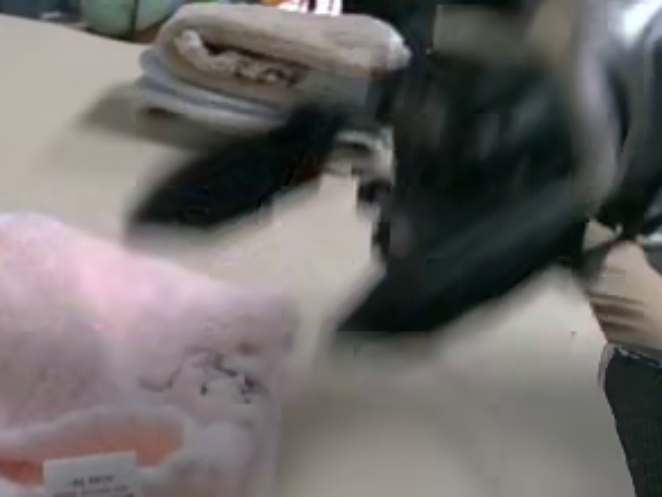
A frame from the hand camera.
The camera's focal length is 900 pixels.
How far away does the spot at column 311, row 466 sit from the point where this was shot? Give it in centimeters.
29.7 cm
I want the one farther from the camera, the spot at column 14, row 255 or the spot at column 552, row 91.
the spot at column 14, row 255
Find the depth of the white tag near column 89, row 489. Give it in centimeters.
23.2 cm
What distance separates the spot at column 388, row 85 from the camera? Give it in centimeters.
26.1 cm
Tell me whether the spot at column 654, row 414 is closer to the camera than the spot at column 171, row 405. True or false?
true
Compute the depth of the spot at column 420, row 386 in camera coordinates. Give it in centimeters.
36.2 cm
